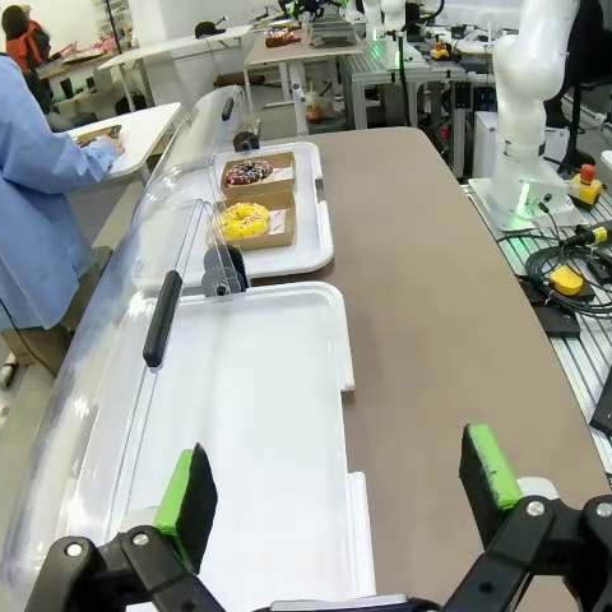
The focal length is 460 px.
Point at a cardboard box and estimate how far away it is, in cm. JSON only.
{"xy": [282, 181], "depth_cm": 81.6}
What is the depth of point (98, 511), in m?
0.237
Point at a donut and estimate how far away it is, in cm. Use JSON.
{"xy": [247, 172], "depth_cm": 85.1}
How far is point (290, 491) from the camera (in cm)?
41.5
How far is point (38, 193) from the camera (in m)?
0.776
